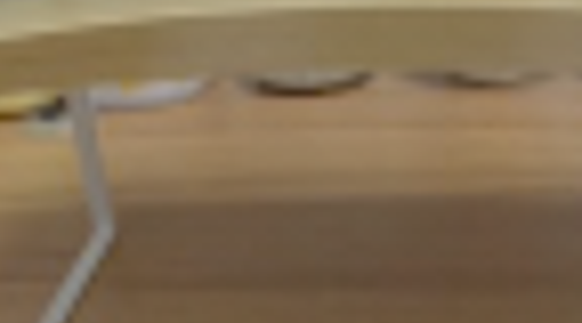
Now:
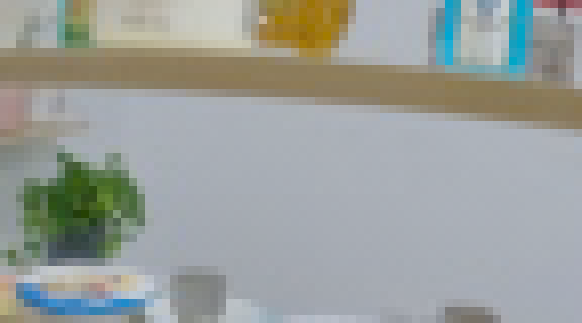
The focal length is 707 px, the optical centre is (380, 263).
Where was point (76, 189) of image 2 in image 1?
out of view
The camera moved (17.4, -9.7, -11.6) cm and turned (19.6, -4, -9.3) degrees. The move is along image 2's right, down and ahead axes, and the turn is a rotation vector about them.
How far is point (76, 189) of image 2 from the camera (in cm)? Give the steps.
In image 1: out of view, so can't triangulate
Estimated depth ≈ 141.0 cm
